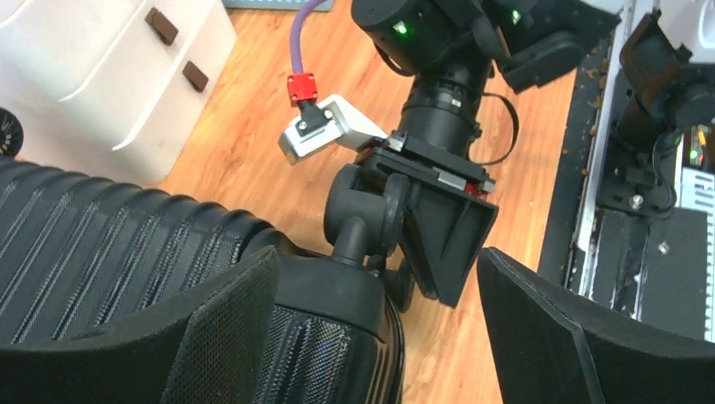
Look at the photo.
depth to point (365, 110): 21 in
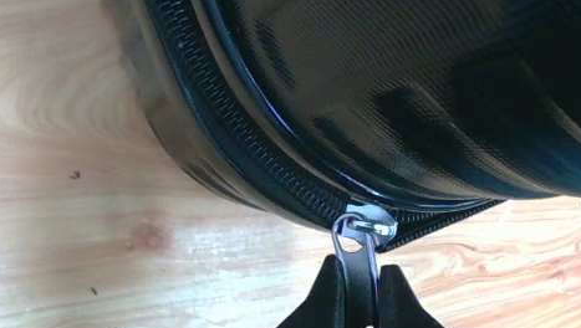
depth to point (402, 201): 5 in
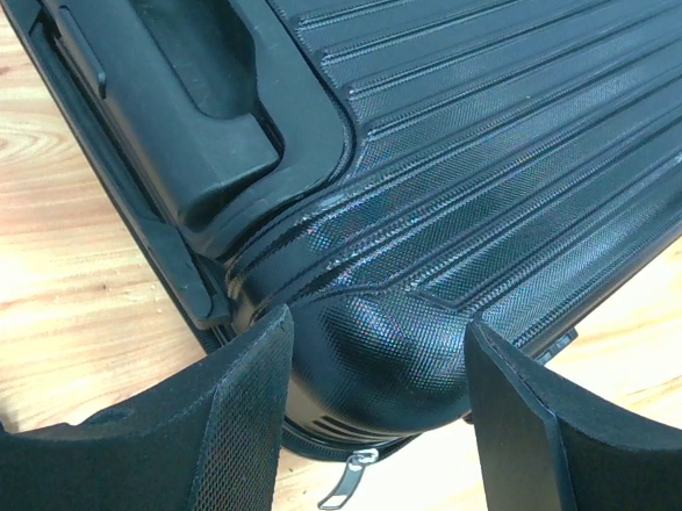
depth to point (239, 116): 8 in
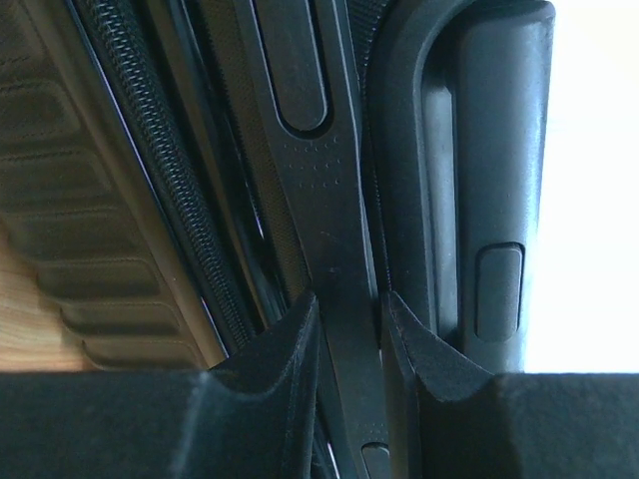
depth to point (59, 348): 8 in
